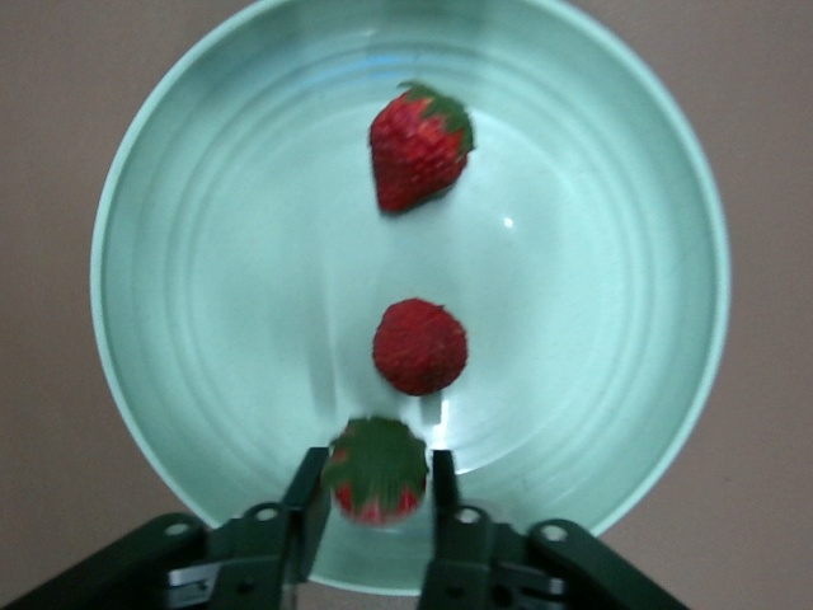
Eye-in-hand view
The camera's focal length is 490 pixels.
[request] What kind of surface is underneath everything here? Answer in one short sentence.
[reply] It is a plain brownish surface.
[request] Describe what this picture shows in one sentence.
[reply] A black two-fingered gripper holds a strawberry over a pale green plate that has two more red strawberries on it.
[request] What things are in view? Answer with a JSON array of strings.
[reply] ["strawberry", "strawberry", "strawberry", "plate", "gripper"]
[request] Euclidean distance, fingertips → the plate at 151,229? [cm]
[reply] 11.6 cm
